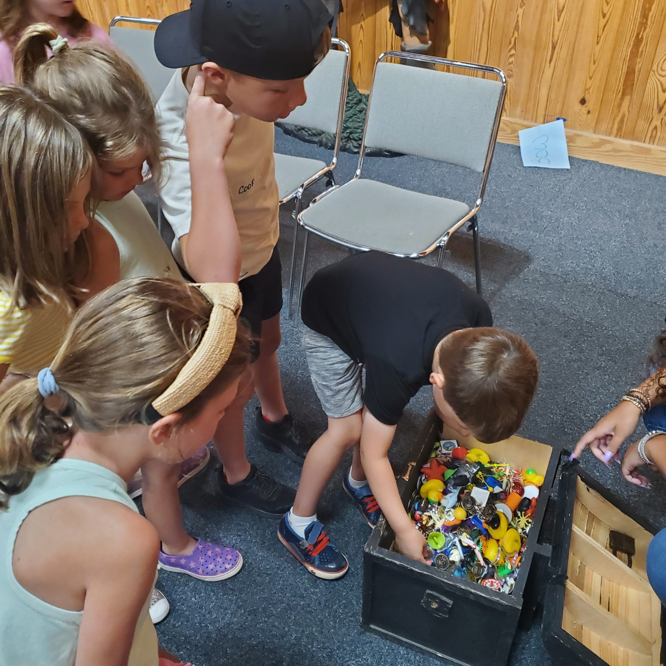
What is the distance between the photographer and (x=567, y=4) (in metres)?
2.79

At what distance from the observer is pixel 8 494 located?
0.68 m

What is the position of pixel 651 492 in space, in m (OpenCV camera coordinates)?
(0.79, 0.40, 1.47)

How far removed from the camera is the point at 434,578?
1.02 m

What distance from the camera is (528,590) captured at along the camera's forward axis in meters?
1.15

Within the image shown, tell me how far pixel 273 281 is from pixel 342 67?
3.17ft

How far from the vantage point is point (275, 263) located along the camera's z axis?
52.4 inches

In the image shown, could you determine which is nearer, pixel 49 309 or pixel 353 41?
pixel 49 309

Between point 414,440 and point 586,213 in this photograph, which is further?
point 586,213

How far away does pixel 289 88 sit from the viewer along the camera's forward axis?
35.9 inches

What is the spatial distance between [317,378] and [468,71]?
103 inches

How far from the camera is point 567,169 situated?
2963 millimetres

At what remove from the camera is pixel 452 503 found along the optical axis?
1283mm

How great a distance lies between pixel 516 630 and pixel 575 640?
23 centimetres

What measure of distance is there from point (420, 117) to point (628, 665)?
5.06ft

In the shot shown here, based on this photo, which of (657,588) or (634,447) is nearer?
(657,588)

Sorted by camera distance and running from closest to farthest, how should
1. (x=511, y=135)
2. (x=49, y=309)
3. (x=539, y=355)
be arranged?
(x=49, y=309)
(x=539, y=355)
(x=511, y=135)

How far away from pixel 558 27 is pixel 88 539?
3105 millimetres

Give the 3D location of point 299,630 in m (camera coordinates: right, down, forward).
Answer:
(-0.07, 0.61, 1.21)

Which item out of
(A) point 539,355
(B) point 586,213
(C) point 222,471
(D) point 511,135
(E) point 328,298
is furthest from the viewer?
(D) point 511,135

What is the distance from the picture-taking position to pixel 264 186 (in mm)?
1148

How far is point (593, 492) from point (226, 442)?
799mm

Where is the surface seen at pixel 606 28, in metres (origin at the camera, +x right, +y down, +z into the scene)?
(1.28, -1.42, 2.76)
